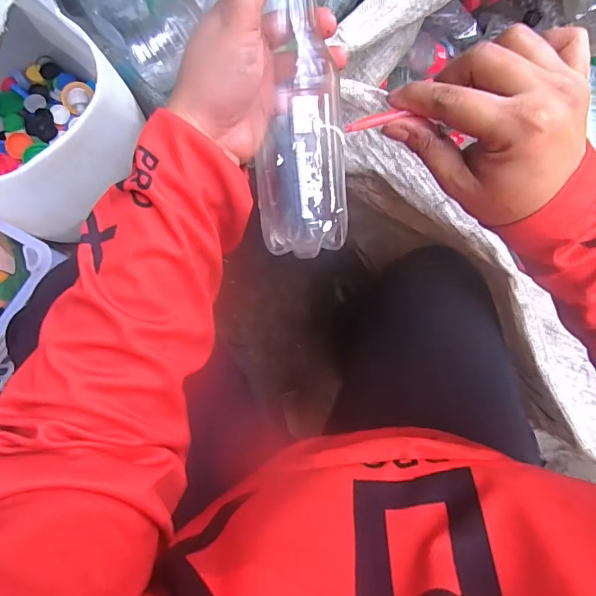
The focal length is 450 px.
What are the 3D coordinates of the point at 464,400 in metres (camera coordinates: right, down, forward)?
(0.183, 0.111, 0.514)

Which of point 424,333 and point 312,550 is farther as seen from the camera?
point 424,333

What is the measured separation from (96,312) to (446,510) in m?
0.211

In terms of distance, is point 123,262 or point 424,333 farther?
point 424,333

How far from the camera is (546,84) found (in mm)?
203

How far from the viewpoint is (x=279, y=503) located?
23.4 cm

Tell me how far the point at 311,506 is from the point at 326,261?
0.760 metres

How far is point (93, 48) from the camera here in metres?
0.447

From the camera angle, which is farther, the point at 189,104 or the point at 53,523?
the point at 189,104

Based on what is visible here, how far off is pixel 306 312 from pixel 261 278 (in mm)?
124

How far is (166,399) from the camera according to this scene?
25.8 cm

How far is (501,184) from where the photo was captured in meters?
0.220

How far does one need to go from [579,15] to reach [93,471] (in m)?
0.936

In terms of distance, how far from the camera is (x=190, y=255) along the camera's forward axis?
0.247 metres

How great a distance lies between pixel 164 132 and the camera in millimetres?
228

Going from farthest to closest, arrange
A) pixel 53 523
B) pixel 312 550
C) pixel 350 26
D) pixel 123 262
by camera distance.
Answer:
pixel 350 26 → pixel 123 262 → pixel 312 550 → pixel 53 523

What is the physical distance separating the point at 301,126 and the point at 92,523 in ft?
0.712

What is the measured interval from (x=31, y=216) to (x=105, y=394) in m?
0.347

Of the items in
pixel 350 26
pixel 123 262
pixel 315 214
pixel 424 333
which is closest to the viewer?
pixel 123 262

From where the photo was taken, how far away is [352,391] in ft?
1.881

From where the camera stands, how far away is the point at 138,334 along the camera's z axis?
0.237m

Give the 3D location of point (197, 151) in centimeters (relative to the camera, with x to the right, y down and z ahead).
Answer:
(-5.4, -7.8, 23.1)

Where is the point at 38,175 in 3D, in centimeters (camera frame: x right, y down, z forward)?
(-27.5, -13.1, 45.7)
